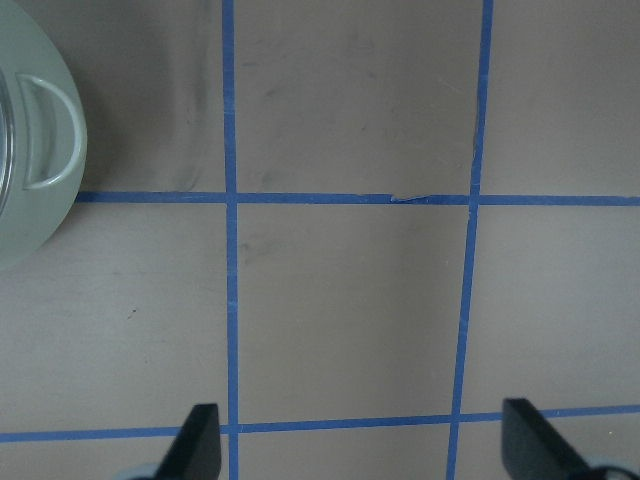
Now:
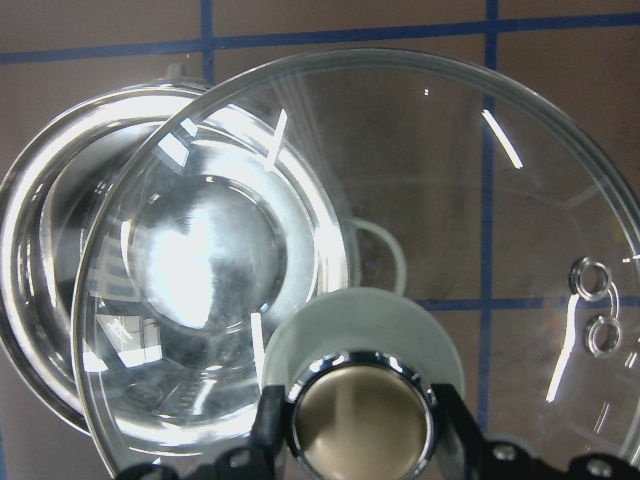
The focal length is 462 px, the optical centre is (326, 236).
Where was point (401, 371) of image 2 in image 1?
out of view
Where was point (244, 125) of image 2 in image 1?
out of view
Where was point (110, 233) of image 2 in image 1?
out of view
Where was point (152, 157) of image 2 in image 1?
out of view
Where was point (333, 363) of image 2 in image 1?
out of view
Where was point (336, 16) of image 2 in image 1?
out of view
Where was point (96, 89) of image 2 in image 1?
out of view
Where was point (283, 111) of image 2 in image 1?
out of view
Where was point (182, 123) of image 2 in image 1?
out of view
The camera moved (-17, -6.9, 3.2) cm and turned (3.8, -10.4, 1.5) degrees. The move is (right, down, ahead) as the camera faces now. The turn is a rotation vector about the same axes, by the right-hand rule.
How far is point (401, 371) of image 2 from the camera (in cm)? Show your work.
Match in image 1: out of view, so can't triangulate
Depth by eye ≈ 14.2 cm
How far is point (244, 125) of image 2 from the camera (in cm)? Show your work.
Match in image 1: out of view, so can't triangulate
Depth by eye ≈ 23.1 cm
